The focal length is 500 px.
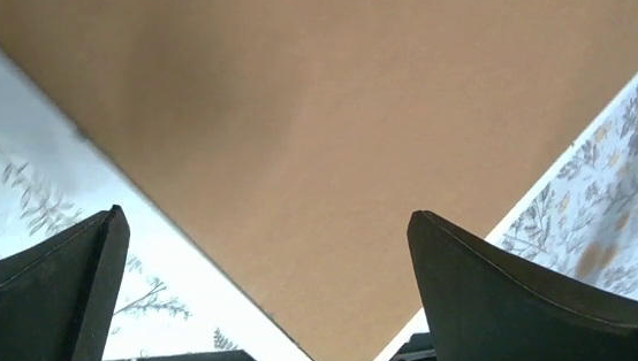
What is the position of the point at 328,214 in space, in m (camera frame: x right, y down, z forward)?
(0.004, 0.015, 0.233)

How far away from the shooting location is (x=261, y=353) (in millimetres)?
252

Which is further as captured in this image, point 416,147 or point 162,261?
point 416,147

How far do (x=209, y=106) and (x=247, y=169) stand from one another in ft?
0.106

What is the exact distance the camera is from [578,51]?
29.0 cm

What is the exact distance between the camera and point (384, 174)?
24.2 cm

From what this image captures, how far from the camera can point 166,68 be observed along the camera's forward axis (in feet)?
0.548

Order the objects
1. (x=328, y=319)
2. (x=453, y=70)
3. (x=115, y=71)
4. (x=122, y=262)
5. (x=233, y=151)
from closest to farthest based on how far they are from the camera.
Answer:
1. (x=122, y=262)
2. (x=115, y=71)
3. (x=233, y=151)
4. (x=453, y=70)
5. (x=328, y=319)

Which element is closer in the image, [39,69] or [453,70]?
[39,69]

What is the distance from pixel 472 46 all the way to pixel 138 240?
0.177m

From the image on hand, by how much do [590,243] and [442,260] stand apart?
0.424 m

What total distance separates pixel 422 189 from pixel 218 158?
0.116 m

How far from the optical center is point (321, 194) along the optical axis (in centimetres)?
22.6

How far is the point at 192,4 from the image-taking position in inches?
6.39

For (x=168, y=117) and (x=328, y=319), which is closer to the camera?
(x=168, y=117)

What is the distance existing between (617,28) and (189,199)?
272mm

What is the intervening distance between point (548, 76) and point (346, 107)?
5.38 inches

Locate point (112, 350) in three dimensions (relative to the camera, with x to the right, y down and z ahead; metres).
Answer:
(-0.093, 0.076, 0.217)

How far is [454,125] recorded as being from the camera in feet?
0.837

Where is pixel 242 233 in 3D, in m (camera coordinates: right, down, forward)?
(-0.033, 0.023, 0.211)

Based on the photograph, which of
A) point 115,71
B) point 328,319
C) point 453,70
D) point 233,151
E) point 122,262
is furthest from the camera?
point 328,319

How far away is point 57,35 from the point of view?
0.147 m

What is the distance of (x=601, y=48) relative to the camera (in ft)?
0.989
